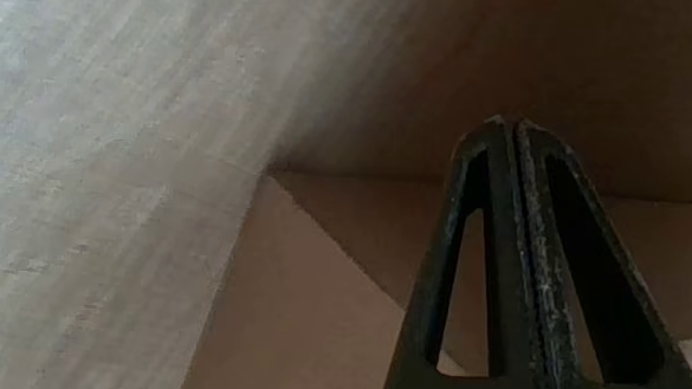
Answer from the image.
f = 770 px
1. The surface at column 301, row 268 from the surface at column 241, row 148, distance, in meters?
0.037 meters
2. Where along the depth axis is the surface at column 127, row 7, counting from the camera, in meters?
0.172 meters
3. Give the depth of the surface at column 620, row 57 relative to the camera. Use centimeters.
27.2 centimeters
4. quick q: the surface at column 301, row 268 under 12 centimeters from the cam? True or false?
False
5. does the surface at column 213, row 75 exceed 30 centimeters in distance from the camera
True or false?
False
